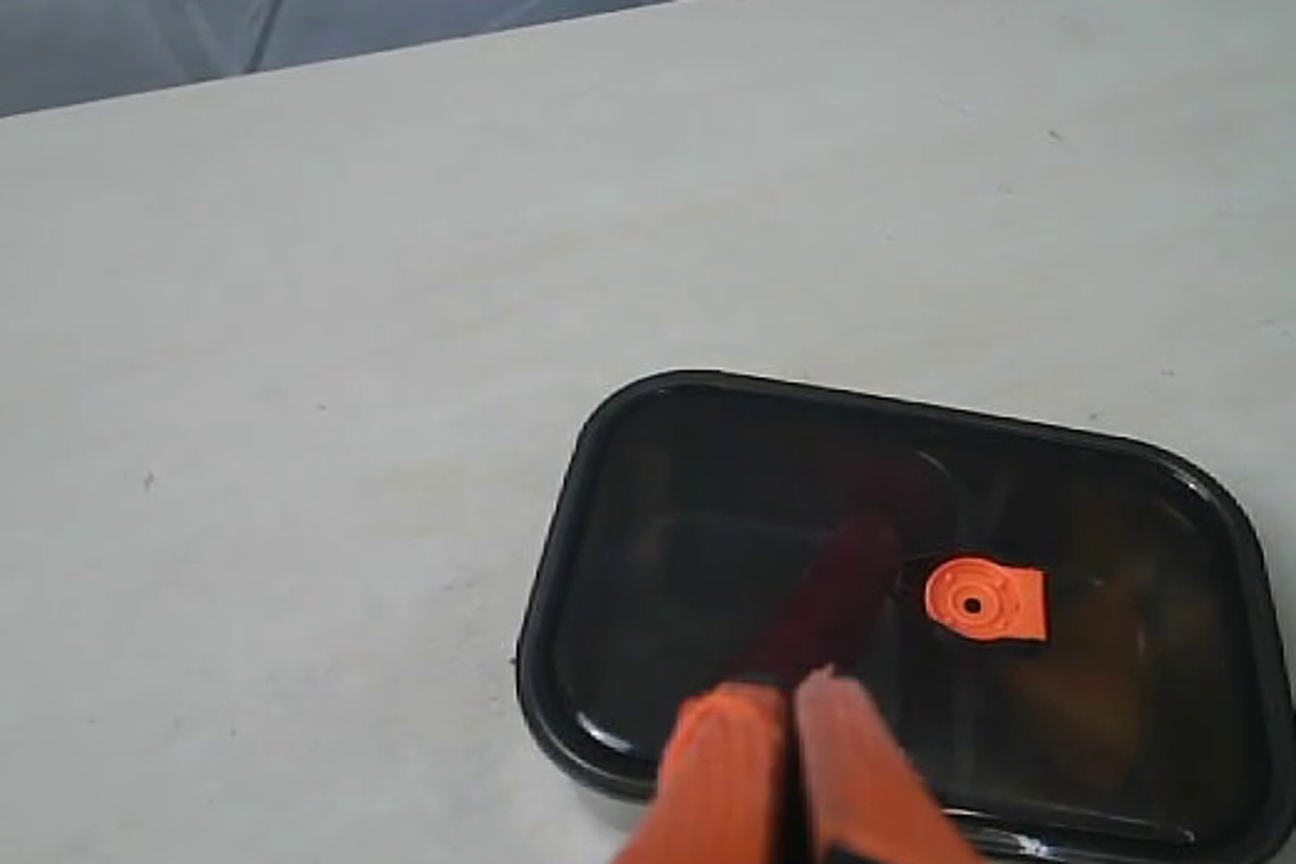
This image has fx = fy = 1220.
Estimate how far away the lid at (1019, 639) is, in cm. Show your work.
Real span ≈ 23.1 cm
Edge pixels: (542, 563), (1287, 683)
Span in the image = √((1287 - 542)² + (683 - 563)²) = 755 px
Depth = focal length · real span / span in the image = 1220 · 23.1 / 755 = 37.3 cm
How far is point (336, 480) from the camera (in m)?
0.455
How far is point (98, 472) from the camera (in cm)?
44.4
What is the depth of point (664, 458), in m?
0.426
